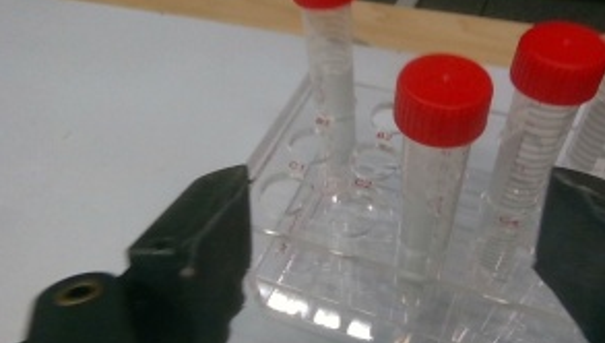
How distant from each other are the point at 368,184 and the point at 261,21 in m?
0.270

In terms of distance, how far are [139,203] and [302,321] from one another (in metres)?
0.113

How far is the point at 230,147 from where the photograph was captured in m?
0.270

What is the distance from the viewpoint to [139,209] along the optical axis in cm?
24.6

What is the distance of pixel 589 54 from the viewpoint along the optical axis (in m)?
0.095

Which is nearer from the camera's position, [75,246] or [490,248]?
[490,248]

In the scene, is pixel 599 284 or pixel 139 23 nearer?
pixel 599 284

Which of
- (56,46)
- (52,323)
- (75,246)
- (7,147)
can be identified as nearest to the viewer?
(52,323)

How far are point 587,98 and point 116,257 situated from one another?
0.692 feet

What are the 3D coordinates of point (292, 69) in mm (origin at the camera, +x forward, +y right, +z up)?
(316, -6, 71)

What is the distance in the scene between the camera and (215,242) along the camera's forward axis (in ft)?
0.247

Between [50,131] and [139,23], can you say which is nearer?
[50,131]

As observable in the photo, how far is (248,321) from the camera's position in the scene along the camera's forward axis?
7.75 inches

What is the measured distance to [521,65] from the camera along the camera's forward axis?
0.332 ft

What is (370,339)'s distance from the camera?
7.25 inches

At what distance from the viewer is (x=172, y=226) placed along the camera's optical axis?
0.074 m

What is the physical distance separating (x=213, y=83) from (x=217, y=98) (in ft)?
0.053

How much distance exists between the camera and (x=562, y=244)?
0.082m

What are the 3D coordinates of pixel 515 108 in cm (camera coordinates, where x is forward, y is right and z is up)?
(11.2, 5.6, 1.6)

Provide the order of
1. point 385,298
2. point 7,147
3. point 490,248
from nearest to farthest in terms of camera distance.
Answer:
point 490,248
point 385,298
point 7,147

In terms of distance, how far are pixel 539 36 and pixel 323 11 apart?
2.54 inches

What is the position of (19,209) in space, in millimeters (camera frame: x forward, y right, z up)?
(256, -150, -20)

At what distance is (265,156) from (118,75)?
21.6cm
